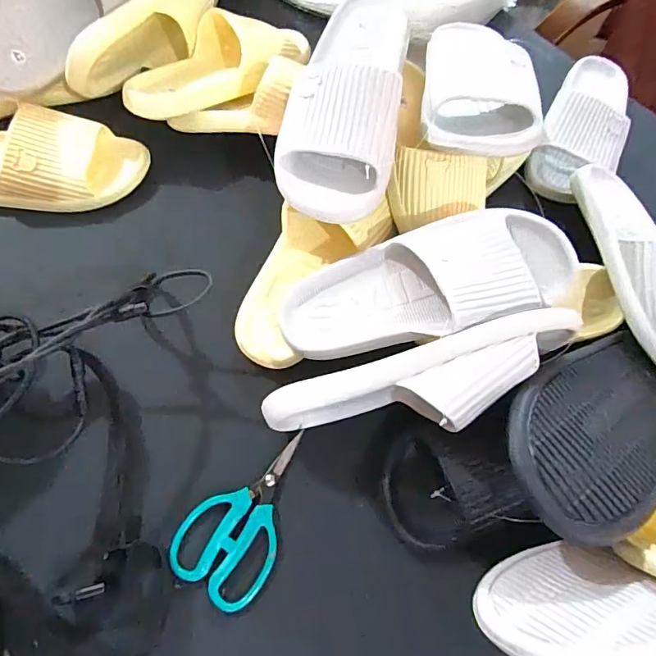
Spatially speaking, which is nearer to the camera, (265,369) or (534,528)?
(534,528)

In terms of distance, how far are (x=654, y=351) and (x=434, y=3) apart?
1.603 feet

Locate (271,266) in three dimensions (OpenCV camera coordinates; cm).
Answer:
(-5.7, -6.2, 47.2)

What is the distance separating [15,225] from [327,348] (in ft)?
1.292

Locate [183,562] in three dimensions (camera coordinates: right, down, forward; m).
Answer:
(-0.121, 0.196, 0.388)

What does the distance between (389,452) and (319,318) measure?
0.140 m

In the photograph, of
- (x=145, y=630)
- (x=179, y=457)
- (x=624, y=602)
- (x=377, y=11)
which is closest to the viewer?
(x=624, y=602)

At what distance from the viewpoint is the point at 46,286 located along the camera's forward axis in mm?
517

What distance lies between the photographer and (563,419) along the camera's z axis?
1.139 ft

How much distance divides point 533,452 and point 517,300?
119 millimetres

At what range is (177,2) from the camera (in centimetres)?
53.6

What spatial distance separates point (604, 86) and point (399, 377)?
585mm

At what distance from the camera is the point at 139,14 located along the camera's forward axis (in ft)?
1.652

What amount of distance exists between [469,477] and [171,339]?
305 mm

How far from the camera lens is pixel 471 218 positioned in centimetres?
40.9

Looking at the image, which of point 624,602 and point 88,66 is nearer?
point 624,602

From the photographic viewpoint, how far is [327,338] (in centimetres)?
42.5

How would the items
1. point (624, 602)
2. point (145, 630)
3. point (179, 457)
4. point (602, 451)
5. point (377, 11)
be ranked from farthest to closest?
point (377, 11) > point (179, 457) > point (145, 630) > point (602, 451) > point (624, 602)

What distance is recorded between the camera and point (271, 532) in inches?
15.91

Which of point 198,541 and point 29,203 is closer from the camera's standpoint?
point 198,541

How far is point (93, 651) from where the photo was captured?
1.174 ft

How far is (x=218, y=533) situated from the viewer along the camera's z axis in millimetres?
400

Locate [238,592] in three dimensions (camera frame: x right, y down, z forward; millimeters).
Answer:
(-74, 219, 385)
